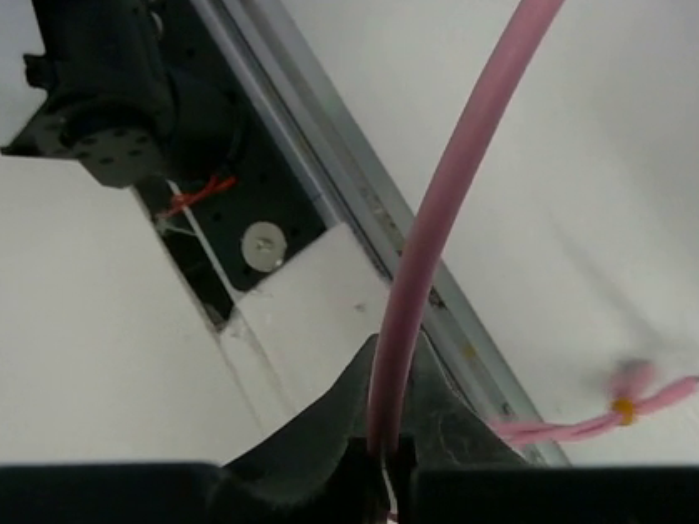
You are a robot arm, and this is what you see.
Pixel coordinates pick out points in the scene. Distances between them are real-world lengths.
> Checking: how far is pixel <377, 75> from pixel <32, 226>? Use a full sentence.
The segment joining pixel <377, 75> and pixel <32, 226> has a length of 11.4 in.
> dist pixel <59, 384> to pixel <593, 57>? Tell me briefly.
Between pixel <59, 384> and pixel <593, 57>, the distance is 16.4 in.
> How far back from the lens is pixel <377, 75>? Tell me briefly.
Pixel <377, 75> is at a depth of 14.9 in.
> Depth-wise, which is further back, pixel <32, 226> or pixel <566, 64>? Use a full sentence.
Seen from the camera, of pixel <32, 226> and pixel <566, 64> the further one is pixel <32, 226>.
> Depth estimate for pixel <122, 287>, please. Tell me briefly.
The photo places pixel <122, 287> at a depth of 18.3 in.
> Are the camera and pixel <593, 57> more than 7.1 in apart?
yes
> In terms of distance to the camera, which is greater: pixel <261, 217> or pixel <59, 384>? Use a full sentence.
Of the two, pixel <261, 217> and pixel <59, 384>, the farther is pixel <59, 384>.
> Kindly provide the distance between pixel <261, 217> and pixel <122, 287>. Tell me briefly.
The 3D distance between pixel <261, 217> and pixel <122, 287> comes to 4.8 in.
